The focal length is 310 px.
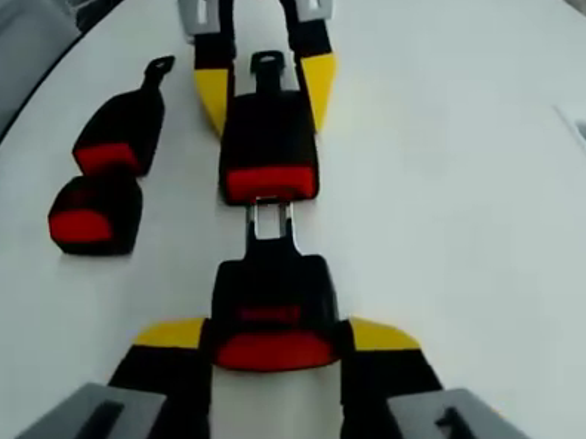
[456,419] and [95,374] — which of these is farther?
[95,374]

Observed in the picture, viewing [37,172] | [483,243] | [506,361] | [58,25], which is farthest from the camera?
[58,25]

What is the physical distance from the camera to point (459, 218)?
15.6cm

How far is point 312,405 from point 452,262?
9.4 cm

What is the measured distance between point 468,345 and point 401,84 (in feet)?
0.62

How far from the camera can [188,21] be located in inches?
5.65

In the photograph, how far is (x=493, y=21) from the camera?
12.06 inches

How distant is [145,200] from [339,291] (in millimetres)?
121

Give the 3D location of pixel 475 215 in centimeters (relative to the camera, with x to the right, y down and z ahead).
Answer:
(10.4, 0.0, 15.6)

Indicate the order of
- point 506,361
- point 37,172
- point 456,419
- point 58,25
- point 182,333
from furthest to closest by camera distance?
point 58,25 > point 37,172 > point 506,361 > point 182,333 > point 456,419

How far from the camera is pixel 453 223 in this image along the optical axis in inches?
6.08

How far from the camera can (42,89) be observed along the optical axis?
26.8 cm

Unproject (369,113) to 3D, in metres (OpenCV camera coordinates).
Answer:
(0.054, -0.072, 0.202)

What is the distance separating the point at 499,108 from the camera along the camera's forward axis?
0.669 feet

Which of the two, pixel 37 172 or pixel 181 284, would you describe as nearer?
pixel 181 284

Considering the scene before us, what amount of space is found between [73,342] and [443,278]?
190 mm

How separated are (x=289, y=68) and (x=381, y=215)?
0.15 metres

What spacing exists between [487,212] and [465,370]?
0.295ft

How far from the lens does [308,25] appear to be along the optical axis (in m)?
0.15

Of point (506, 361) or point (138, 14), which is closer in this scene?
point (506, 361)

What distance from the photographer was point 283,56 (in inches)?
9.40

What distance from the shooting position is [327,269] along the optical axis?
12.8cm

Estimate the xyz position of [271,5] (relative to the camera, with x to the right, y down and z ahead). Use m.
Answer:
(-0.022, -0.265, 0.322)
